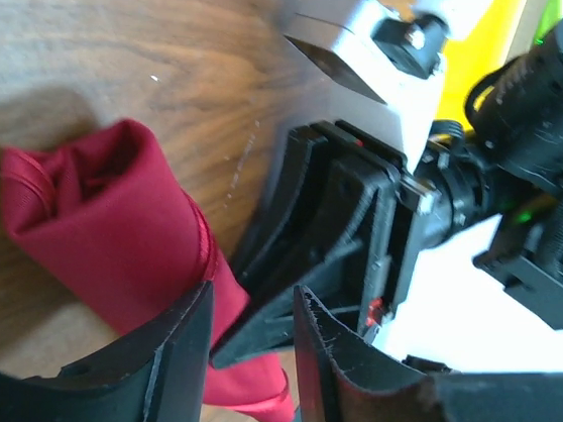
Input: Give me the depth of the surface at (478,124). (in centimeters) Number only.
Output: 21.3
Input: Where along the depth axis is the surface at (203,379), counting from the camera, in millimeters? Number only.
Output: 125
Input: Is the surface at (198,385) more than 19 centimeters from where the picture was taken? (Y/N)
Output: N.
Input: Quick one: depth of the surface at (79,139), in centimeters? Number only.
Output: 11.8
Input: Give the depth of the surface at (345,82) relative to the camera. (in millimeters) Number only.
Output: 176
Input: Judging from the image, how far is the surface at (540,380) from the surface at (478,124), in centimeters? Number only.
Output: 20.7
